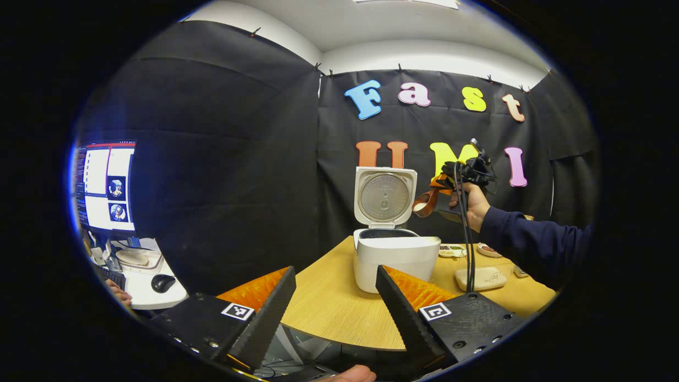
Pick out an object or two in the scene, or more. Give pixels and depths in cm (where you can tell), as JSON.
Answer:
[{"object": "wooden table", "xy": [332, 305], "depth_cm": 35.0}, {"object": "monitor", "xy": [106, 186]}, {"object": "white rice cooker", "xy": [396, 261], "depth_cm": 36.8}, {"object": "mouse", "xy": [162, 282]}, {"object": "wooden spoon", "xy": [426, 203]}]

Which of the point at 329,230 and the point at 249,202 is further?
the point at 329,230

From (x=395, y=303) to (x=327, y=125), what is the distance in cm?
116.4

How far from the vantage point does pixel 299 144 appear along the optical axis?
97.3 cm

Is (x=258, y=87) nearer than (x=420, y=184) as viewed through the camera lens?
Yes

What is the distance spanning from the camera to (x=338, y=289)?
42.9 cm

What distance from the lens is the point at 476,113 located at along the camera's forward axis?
30.55 inches

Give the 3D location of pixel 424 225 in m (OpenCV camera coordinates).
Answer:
(0.492, 0.225, 0.920)

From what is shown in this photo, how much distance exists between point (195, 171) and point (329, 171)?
0.762 metres

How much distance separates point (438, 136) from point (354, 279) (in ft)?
3.196

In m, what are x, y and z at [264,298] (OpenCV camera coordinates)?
(-0.049, 0.078, 0.086)

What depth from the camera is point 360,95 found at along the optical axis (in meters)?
1.044

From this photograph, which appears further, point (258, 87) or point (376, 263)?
point (258, 87)

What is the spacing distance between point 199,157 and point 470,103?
152.6 centimetres

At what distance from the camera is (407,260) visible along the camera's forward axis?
367 millimetres

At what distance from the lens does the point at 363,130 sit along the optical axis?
1.054 m

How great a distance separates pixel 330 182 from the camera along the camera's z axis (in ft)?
3.575

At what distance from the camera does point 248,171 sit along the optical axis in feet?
2.392
